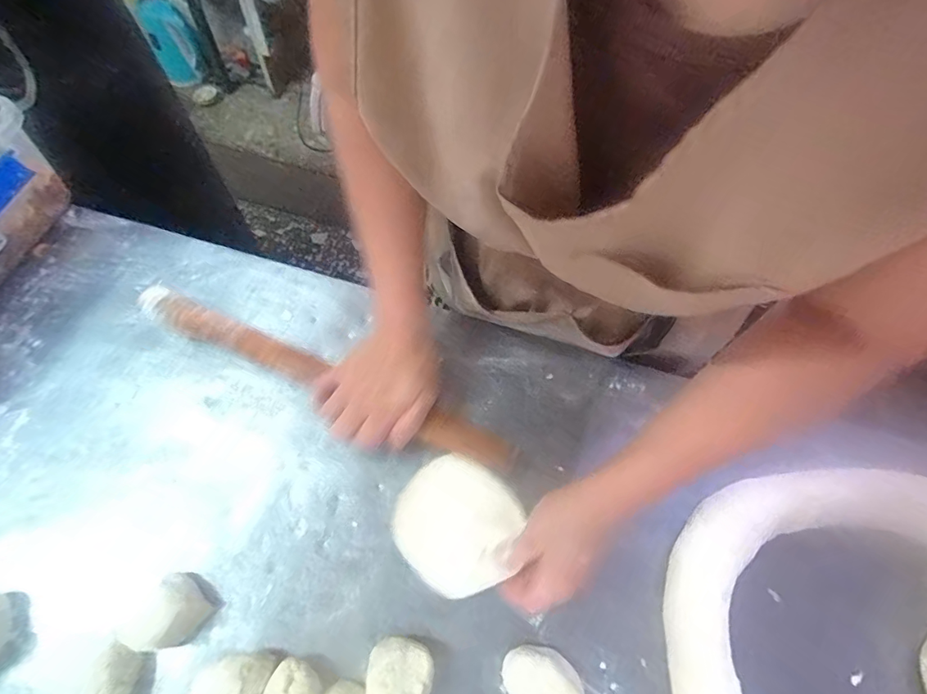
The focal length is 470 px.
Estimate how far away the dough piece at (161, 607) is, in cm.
36.8
